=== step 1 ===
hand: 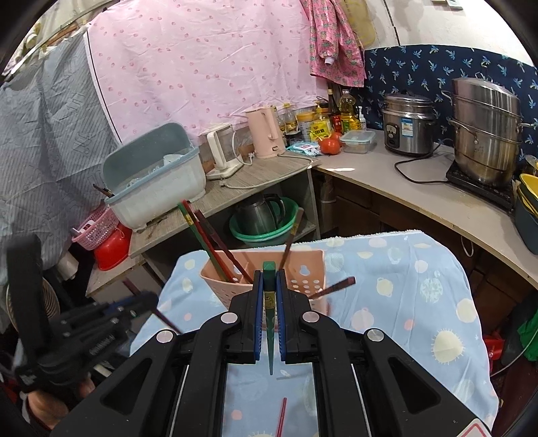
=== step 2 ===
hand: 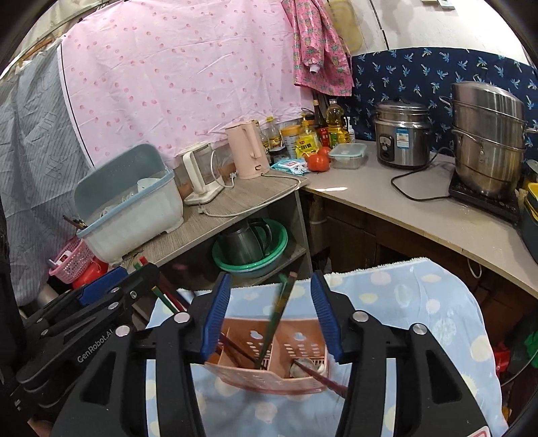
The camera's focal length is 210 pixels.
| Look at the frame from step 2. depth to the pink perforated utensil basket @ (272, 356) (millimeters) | 210 |
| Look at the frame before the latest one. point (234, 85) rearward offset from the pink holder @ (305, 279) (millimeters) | 512 |
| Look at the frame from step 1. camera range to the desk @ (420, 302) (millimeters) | 291 |
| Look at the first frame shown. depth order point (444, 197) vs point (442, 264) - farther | point (444, 197) |
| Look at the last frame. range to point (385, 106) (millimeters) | 600 |
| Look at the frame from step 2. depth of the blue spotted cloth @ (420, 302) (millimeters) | 280 |
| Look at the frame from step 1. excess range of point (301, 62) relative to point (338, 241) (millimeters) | 439 |
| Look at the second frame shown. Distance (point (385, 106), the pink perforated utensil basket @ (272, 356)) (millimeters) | 833 |
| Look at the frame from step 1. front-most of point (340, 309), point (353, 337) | point (353, 337) |
